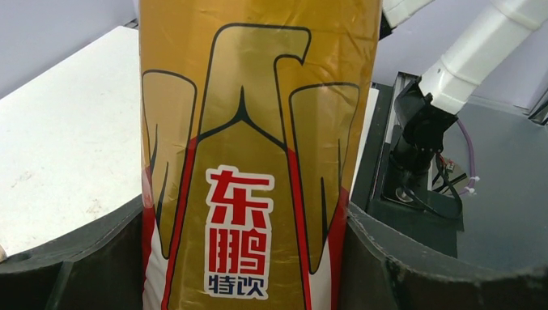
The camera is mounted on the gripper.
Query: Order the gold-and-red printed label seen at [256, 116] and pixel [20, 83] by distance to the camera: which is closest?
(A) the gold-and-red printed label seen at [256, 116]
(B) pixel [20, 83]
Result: A
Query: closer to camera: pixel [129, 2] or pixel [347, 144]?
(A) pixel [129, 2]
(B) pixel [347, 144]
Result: B
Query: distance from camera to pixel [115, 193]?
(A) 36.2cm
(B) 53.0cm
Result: B
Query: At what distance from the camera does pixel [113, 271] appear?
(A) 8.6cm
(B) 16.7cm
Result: A
